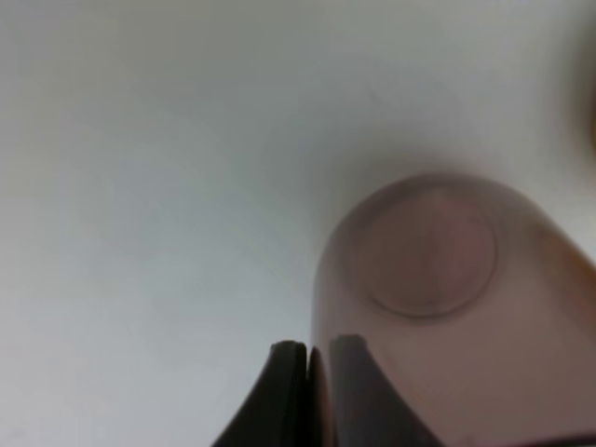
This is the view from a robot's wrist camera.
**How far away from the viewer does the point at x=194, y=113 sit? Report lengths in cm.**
13

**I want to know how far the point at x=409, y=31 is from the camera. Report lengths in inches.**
5

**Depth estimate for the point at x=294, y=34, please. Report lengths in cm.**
13

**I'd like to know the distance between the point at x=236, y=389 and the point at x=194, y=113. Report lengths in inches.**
4

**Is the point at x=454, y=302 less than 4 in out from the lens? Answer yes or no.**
no

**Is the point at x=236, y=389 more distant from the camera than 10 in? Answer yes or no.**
no

